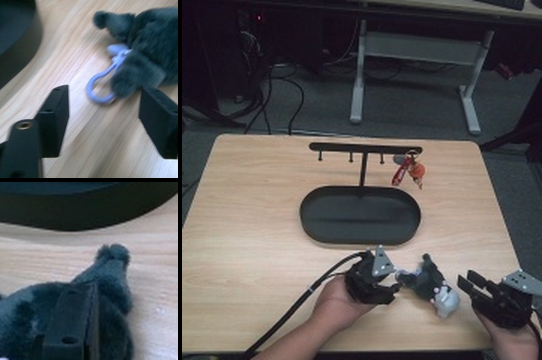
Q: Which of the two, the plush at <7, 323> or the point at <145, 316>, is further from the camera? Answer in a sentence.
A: It would be the point at <145, 316>.
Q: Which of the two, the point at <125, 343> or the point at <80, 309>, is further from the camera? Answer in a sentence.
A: It would be the point at <125, 343>.
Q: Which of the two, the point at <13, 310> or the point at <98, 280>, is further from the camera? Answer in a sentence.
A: It would be the point at <98, 280>.
